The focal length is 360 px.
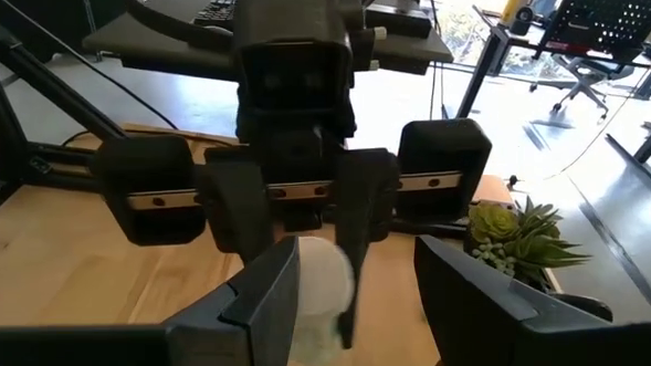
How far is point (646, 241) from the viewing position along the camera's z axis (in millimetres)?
1963

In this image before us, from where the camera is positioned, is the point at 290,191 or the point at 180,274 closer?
the point at 290,191

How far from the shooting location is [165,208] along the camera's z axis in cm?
18.4

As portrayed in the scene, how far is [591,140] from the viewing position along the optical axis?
2801 mm

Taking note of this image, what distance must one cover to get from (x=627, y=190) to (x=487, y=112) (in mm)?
1105

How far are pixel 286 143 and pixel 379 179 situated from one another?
48 mm

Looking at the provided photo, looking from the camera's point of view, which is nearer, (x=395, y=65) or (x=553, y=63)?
(x=395, y=65)

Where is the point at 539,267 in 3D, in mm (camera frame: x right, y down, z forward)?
(254, 99, 417)

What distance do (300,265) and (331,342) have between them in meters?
0.044

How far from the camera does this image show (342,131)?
18.7 centimetres

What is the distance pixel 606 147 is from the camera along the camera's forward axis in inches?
108.98

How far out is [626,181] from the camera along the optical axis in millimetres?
2420

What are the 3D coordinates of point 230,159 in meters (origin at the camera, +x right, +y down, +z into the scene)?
(-0.045, -0.011, 0.168)

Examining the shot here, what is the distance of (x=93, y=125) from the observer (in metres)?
0.437

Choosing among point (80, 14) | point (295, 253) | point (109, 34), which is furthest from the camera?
point (80, 14)

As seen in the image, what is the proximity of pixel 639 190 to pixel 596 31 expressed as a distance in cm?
127.4

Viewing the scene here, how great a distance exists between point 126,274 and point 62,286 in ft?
0.210

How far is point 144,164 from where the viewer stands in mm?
162

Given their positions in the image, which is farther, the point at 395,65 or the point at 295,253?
the point at 395,65

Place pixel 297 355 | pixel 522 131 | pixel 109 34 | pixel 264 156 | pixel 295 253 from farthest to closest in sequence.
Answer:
pixel 522 131, pixel 109 34, pixel 264 156, pixel 297 355, pixel 295 253

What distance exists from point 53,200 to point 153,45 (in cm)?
42.3

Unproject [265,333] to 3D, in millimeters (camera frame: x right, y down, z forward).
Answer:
(-11, 28, 67)

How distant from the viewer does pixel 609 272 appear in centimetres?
174.3
